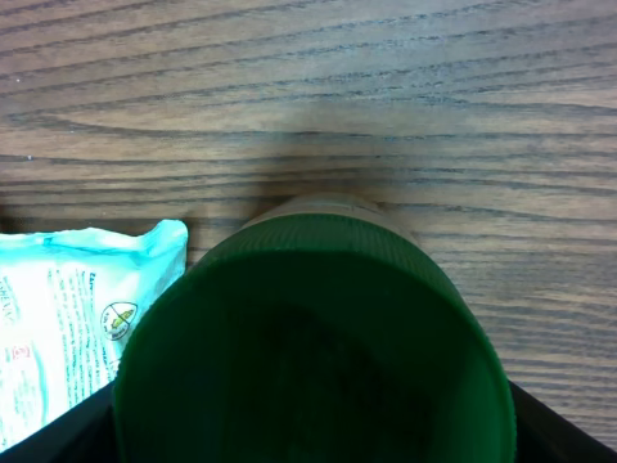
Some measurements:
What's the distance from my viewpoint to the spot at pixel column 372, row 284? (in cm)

About 6.4 cm.

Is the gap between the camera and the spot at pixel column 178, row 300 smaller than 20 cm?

Yes.

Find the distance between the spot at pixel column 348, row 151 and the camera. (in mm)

About 141 mm.

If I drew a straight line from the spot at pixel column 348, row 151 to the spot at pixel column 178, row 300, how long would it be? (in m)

About 0.091 m.

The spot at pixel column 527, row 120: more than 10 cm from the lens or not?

Yes.

